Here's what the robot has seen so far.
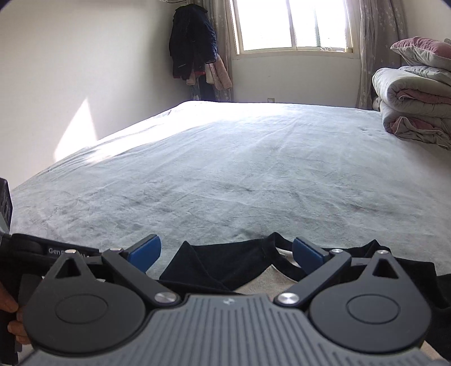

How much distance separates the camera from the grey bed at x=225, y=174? ~0.49 metres.
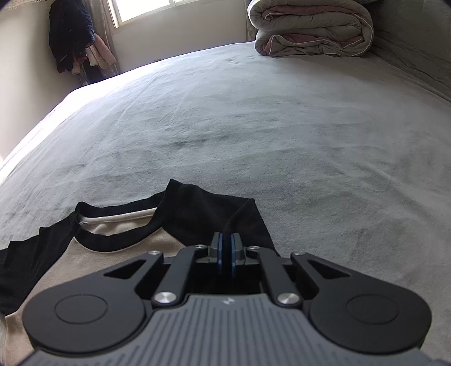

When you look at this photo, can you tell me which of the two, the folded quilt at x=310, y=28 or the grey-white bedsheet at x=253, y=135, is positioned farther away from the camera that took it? The folded quilt.
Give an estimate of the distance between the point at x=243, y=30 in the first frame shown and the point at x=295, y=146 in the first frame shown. ~2.35 metres.
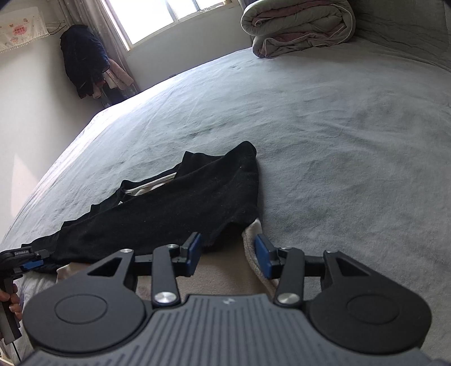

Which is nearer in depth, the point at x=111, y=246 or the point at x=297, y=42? The point at x=111, y=246.
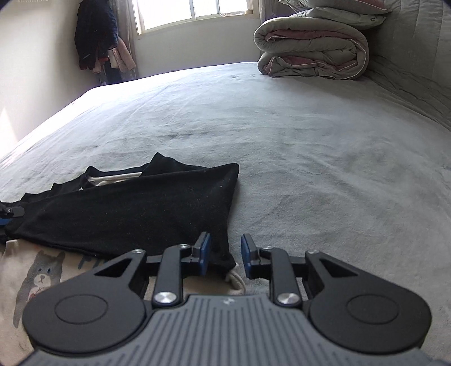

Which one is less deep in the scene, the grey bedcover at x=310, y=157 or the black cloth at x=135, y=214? The black cloth.
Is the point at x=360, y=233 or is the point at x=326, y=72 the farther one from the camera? The point at x=326, y=72.
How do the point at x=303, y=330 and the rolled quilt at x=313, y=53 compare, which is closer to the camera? The point at x=303, y=330.
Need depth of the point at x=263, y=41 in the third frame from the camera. ~0.74 metres.
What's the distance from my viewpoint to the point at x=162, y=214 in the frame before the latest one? ~0.27 metres.
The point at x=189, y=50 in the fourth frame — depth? ~2.02 metres.
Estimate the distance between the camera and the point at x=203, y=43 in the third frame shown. ~1.97 metres.
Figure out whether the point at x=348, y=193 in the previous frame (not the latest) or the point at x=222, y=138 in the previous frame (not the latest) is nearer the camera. The point at x=348, y=193 in the previous frame (not the latest).
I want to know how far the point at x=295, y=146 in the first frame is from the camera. ~0.60 metres.
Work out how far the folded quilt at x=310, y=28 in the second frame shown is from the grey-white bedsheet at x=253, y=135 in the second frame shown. ~0.65 metres.
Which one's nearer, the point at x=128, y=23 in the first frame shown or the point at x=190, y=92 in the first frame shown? The point at x=128, y=23 in the first frame shown.
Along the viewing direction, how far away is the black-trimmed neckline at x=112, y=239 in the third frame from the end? ~0.19 metres.
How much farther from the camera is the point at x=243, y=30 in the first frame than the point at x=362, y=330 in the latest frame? 2.04 metres.
